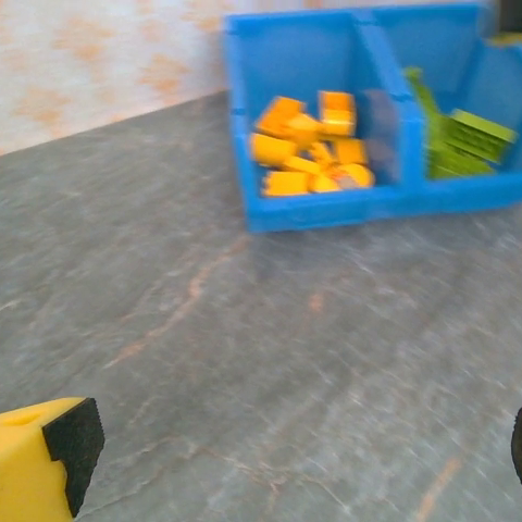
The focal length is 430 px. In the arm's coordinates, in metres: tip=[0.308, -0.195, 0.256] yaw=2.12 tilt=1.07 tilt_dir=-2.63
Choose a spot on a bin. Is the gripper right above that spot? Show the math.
Bin: pixel (328, 212)
Spot straight below the gripper: (293, 519)
Gap right in the image ≈ 0.030 m
Gap up in the image ≈ 0.243 m
Image right, in the arm's axes = (cos(yaw), sin(yaw)) = (cos(2.12), sin(2.12)) = (-0.522, 0.853)
Image up, in the arm's axes = (-sin(yaw), cos(yaw)) = (-0.853, -0.522)
Move = gap right × image right + gap up × image up = 0.030 × (-0.522, 0.853) + 0.243 × (-0.853, -0.522) = (-0.223, -0.101) m
New position = tip + move = (0.308, -0.195) + (-0.223, -0.101) = (0.085, -0.296) m
Length of the move = √((-0.223)² + (-0.101)²) = 0.245 m
Lined up (within 0.02 m)? 0.245 ≥ 0.02, so no
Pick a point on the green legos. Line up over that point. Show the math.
Green legos: pixel (460, 141)
Spot straight below the gripper: (293, 519)
Gap right in the image ≈ 0.179 m
Gap up in the image ≈ 0.354 m
Image right, in the arm's axes = (cos(yaw), sin(yaw)) = (cos(2.12), sin(2.12)) = (-0.522, 0.853)
Image up, in the arm's axes = (-sin(yaw), cos(yaw)) = (-0.853, -0.522)
Move = gap right × image right + gap up × image up = 0.179 × (-0.522, 0.853) + 0.354 × (-0.853, -0.522) = (-0.395, -0.032) m
New position = tip + move = (0.308, -0.195) + (-0.395, -0.032) = (-0.087, -0.227) m
Length of the move = √((-0.395)² + (-0.032)²) = 0.396 m
Lined up before the move (within 0.02 m)? 0.396 ≥ 0.02, so no
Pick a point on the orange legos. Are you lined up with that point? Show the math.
Orange legos: pixel (318, 154)
Spot straight below the gripper: (293, 519)
Gap right in the image ≈ 0.022 m
Gap up in the image ≈ 0.336 m
Image right, in the arm's axes = (cos(yaw), sin(yaw)) = (cos(2.12), sin(2.12)) = (-0.522, 0.853)
Image up, in the arm's axes = (-sin(yaw), cos(yaw)) = (-0.853, -0.522)
Move = gap right × image right + gap up × image up = 0.022 × (-0.522, 0.853) + 0.336 × (-0.853, -0.522) = (-0.298, -0.157) m
New position = tip + move = (0.308, -0.195) + (-0.298, -0.157) = (0.010, -0.352) m
Length of the move = √((-0.298)² + (-0.157)²) = 0.337 m
Lined up (within 0.02 m)? 0.337 ≥ 0.02, so no
